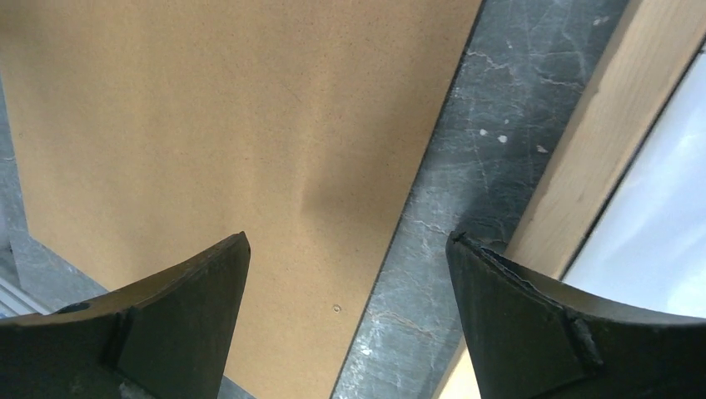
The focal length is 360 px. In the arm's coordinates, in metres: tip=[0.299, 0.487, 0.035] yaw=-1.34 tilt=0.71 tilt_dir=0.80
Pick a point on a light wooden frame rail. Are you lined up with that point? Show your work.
Light wooden frame rail: pixel (655, 41)
Spot straight below the gripper: (368, 223)
Offset right in the picture ≈ 0.089 m
Offset up in the picture ≈ 0.072 m
Picture right, in the arm's axes = (cos(yaw), sin(yaw)) = (cos(-1.34), sin(-1.34)) = (0.229, -0.973)
Picture up, in the arm's axes = (-sin(yaw), cos(yaw)) = (0.973, 0.229)
Move = offset right · picture right + offset up · picture up = 0.089 · (0.229, -0.973) + 0.072 · (0.973, 0.229) = (0.090, -0.070) m
Goal = tip + move = (0.299, 0.487) + (0.090, -0.070) = (0.389, 0.417) m
Length of the move = √(0.090² + (-0.070)²) = 0.114 m
Lined up (within 0.02 m)? 0.114 ≥ 0.02, so no
